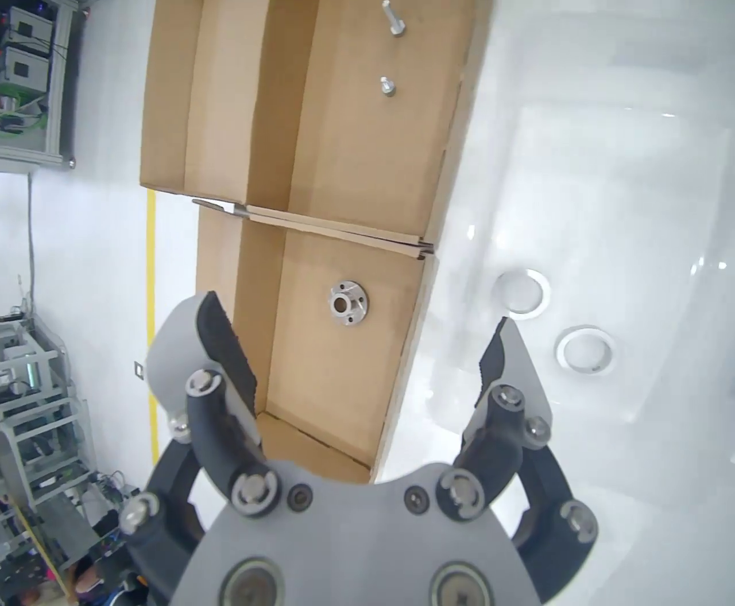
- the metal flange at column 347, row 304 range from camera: 12.9 inches.
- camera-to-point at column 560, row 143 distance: 9.3 inches.
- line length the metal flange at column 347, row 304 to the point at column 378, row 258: 2.6 inches.
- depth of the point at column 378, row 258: 12.7 inches.
